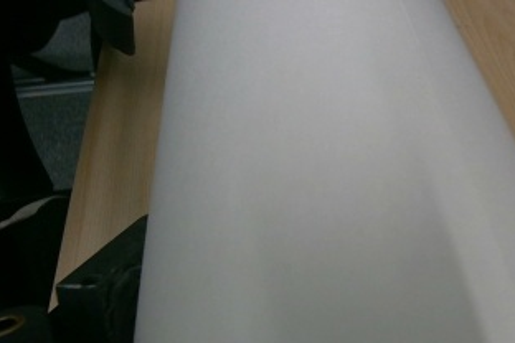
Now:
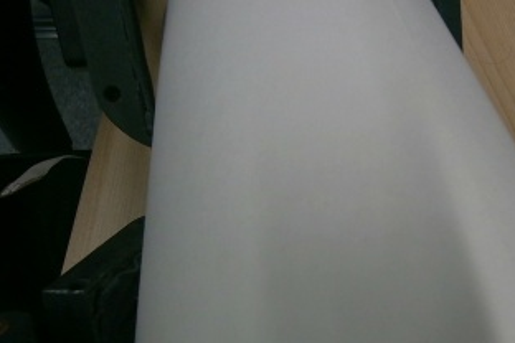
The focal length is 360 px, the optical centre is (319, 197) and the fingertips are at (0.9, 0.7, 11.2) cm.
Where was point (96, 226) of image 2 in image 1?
[83, 244]
